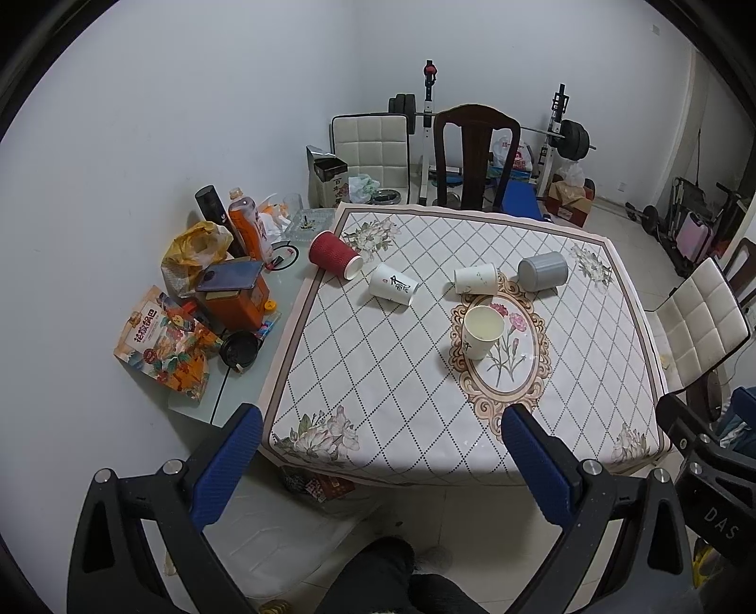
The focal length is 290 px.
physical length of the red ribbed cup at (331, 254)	12 centimeters
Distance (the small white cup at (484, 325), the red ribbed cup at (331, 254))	35 centimeters
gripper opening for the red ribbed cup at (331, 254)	7 centimeters
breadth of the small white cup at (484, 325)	7 centimeters
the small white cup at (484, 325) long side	9 centimeters
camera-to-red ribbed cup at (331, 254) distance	62 centimeters
